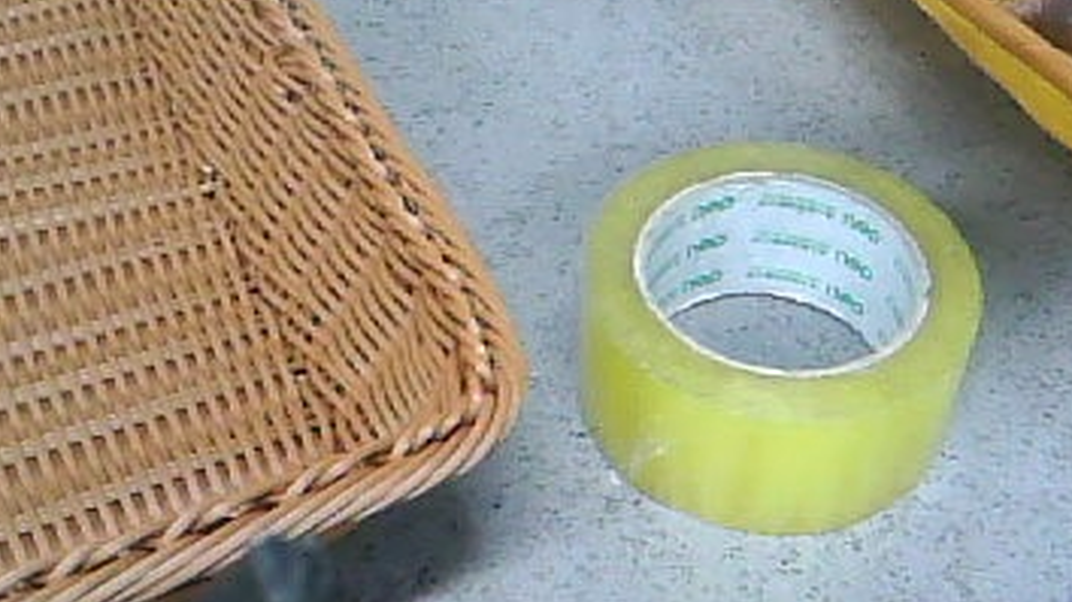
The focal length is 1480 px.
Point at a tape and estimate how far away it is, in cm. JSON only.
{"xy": [758, 449], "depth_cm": 37.6}
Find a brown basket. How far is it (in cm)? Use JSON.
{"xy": [137, 307], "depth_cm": 41.3}
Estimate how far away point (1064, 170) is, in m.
0.524
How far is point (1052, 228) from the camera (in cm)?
50.2
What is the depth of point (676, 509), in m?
0.404
